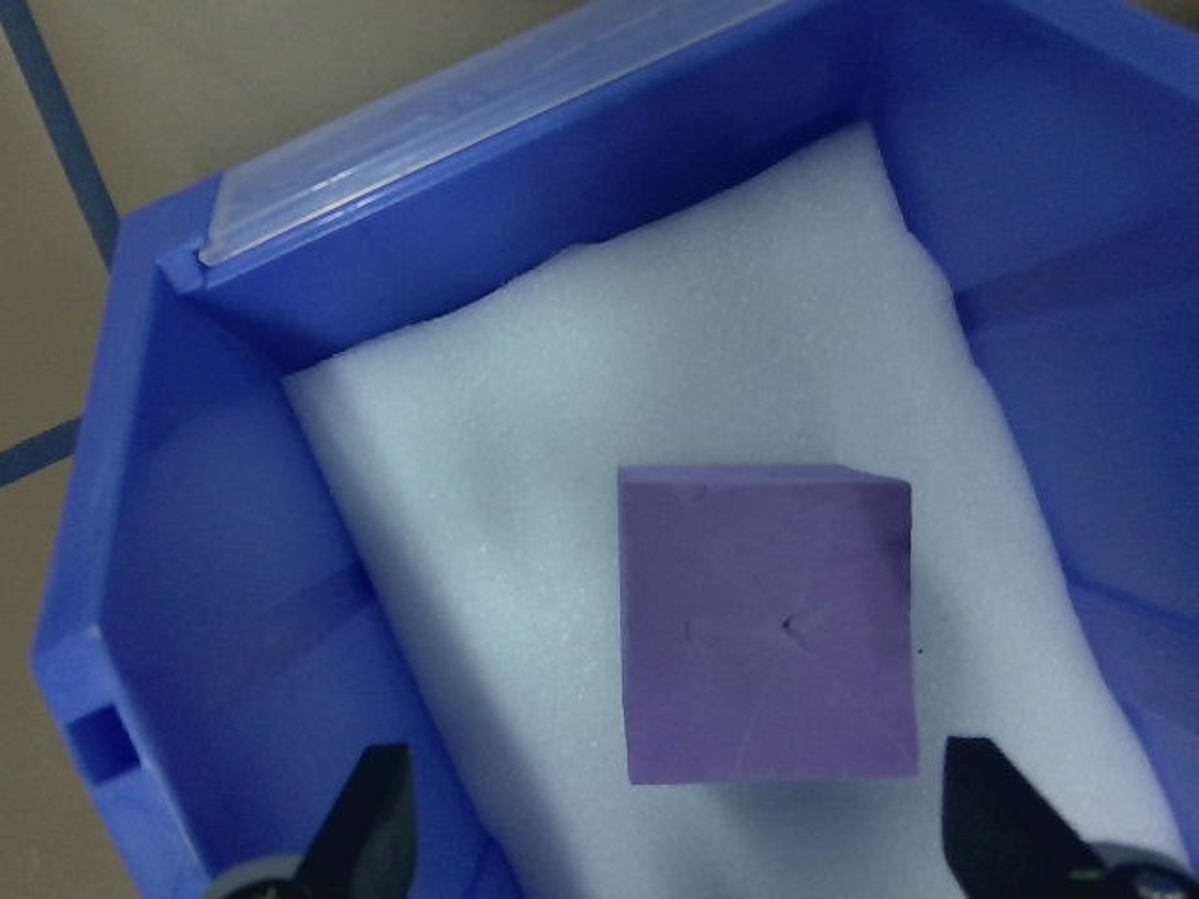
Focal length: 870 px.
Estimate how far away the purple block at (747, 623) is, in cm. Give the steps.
Real size ≈ 5.6 cm
Endpoints: (623, 627), (909, 620)
Size in the image = sqrt((909 - 623)^2 + (627 - 620)^2) = 286 px
Distance from the camera = focal length * real size / size in the image = 870 * 5.6 / 286 = 17.0 cm
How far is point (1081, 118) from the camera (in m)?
0.15
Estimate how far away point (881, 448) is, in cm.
22.8
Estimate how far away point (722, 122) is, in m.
0.21
